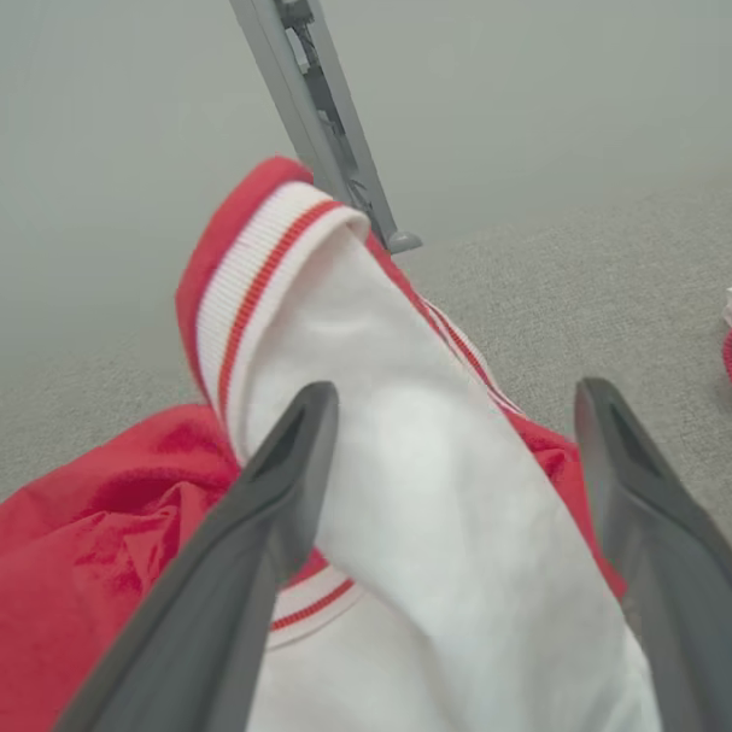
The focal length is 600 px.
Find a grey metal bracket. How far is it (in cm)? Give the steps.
Pixel: (274, 12)
Edges: (261, 69), (331, 39)
Apparent size = √((331 − 261)² + (69 − 39)²) = 76 px
True size ≈ 7.3 cm
Distance = focal length × true size / apparent size = 600 × 7.3 / 76 = 57.6 cm
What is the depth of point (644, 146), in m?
0.655
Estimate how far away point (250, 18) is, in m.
0.544
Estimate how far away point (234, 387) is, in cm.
10.5
